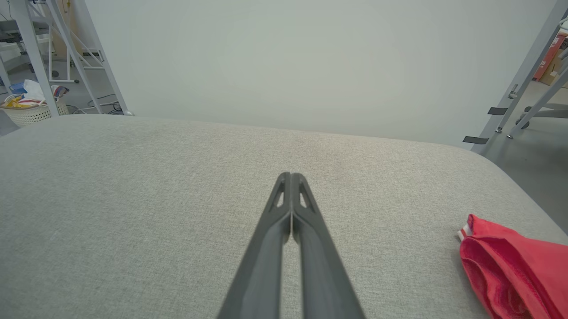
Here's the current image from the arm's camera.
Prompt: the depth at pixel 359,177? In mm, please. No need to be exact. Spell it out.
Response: Three hundred thirty-eight millimetres.

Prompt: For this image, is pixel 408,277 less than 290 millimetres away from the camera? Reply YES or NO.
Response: YES.

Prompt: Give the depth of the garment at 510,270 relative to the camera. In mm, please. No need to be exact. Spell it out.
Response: One hundred seventy-nine millimetres.

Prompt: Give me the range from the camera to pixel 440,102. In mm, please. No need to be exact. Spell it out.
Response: Five hundred seventy-four millimetres.

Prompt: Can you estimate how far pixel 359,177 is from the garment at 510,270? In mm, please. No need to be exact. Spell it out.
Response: One hundred ninety-one millimetres.

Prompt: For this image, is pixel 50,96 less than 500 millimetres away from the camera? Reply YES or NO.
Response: NO.

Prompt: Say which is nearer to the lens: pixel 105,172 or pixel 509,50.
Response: Pixel 105,172.

